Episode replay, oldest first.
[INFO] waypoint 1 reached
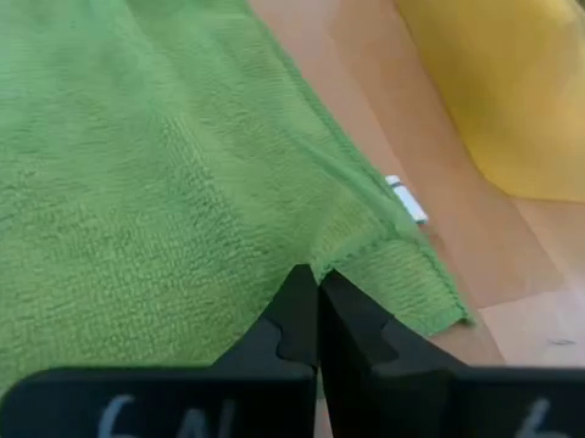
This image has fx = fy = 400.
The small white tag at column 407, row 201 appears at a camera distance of 5.9 inches.
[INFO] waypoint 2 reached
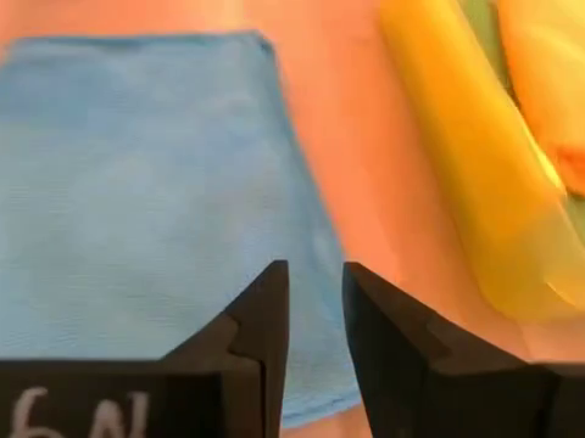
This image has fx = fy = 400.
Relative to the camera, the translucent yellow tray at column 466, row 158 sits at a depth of 7.6 inches.
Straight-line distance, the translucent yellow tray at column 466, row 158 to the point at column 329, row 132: 2.9 inches.
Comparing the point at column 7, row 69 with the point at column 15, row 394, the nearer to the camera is the point at column 15, row 394.
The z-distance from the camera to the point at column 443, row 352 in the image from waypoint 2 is 2.4 inches.
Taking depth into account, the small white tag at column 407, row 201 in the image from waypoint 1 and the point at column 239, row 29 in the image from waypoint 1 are 4.4 inches apart.
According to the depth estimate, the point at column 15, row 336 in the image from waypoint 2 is 6.0 inches from the camera.
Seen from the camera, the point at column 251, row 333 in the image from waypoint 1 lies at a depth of 2.6 inches.
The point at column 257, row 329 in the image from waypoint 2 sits 2.7 inches from the camera.
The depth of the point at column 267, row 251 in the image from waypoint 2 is 7.3 inches.
